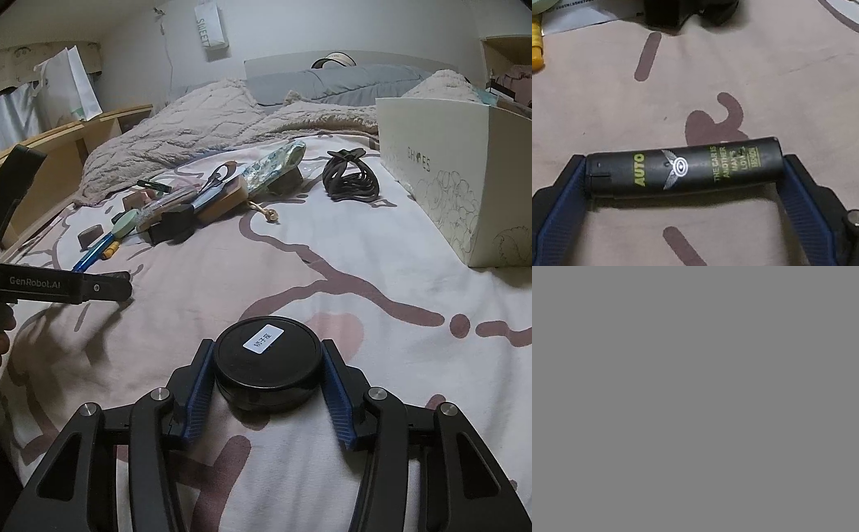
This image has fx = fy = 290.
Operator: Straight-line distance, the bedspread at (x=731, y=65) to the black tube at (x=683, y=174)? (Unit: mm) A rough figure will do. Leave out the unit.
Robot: 66
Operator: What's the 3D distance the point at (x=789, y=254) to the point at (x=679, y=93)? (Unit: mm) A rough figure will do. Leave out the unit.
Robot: 88
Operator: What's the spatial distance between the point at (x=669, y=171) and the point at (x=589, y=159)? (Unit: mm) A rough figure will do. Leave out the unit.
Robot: 32
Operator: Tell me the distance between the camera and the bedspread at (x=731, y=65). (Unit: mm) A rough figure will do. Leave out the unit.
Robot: 145
